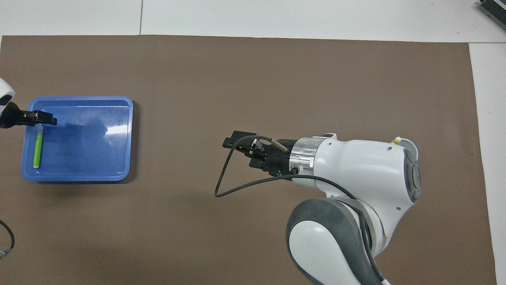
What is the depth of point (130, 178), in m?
0.852
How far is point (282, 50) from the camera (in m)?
0.930
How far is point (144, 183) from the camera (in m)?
0.855
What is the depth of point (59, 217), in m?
0.836
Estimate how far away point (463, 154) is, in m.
0.885
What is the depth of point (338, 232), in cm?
31.0
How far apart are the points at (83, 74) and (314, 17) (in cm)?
81.2
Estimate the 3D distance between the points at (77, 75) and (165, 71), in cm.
29.2
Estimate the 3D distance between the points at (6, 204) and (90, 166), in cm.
28.2
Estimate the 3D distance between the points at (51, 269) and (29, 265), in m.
0.070
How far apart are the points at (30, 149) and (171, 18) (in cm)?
62.2
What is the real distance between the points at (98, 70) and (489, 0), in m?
1.348
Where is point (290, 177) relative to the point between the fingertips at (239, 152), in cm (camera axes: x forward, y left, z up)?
-12.5, -9.5, -3.8
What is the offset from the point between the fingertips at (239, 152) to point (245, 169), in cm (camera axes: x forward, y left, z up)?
26.6, -0.5, -6.3
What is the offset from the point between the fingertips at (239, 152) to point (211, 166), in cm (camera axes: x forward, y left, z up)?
26.4, 10.4, -5.4
